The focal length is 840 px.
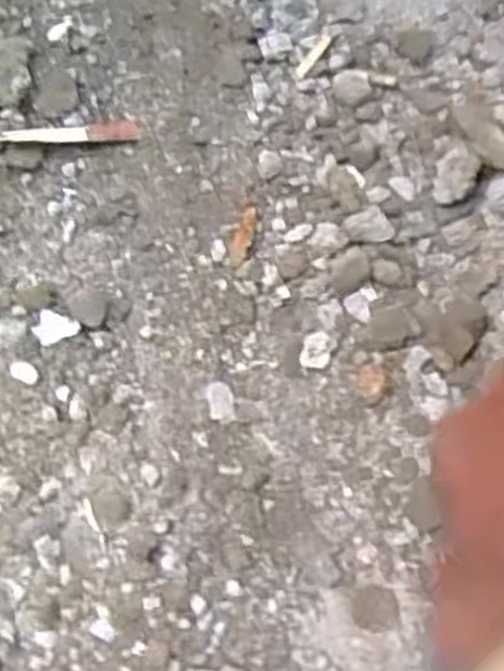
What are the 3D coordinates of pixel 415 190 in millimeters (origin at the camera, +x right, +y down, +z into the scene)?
(101, -90, 517)

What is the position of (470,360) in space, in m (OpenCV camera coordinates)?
(0.126, 0.013, 0.491)

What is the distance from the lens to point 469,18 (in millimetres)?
546

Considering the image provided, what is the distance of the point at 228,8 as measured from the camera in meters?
0.534

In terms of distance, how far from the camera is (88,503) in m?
0.461

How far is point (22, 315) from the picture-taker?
1.579 ft

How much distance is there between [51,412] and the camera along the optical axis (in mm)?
475

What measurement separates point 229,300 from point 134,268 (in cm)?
5.9

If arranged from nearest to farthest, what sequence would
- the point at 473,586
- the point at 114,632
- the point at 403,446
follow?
the point at 473,586
the point at 114,632
the point at 403,446

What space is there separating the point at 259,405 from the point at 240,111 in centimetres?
18.6

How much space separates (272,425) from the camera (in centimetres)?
48.4

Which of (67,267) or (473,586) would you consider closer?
(473,586)

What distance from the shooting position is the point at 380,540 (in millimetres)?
474

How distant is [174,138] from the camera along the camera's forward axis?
522 mm

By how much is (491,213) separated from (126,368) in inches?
9.68

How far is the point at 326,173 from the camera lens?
0.510 meters

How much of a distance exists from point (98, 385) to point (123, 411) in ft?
0.074

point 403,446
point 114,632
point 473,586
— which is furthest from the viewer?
point 403,446

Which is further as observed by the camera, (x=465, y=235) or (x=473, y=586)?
(x=465, y=235)

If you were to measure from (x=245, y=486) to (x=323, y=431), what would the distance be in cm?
5.5

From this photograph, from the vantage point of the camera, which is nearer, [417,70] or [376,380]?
[376,380]

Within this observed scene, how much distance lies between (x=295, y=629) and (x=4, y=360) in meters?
0.216

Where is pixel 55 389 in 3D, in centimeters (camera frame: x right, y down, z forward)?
(-11.1, 3.0, 47.7)
